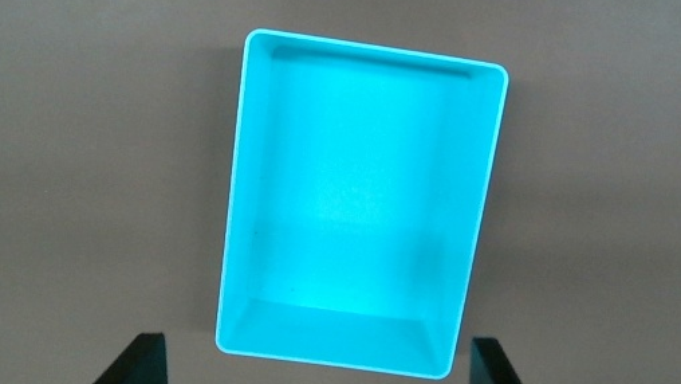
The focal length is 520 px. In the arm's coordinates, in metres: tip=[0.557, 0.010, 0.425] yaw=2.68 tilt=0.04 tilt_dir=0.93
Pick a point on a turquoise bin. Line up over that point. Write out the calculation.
Turquoise bin: pixel (367, 142)
Spot straight below the gripper: (346, 153)
Error right in the picture ≈ 0.023 m
Error up in the picture ≈ 0.012 m
Picture right, in the arm's axes = (cos(yaw), sin(yaw)) = (cos(2.68), sin(2.68)) = (-0.895, 0.445)
Picture up, in the arm's axes = (-sin(yaw), cos(yaw)) = (-0.445, -0.895)
Move = error right · picture right + error up · picture up = 0.023 · (-0.895, 0.445) + 0.012 · (-0.445, -0.895) = (-0.026, -0.001) m
Target = tip + move = (0.557, 0.010) + (-0.026, -0.001) = (0.531, 0.009) m
Length of the move = √((-0.026)² + (-0.001)²) = 0.026 m
Lined up already (within 0.02 m)? 0.026 ≥ 0.02, so no
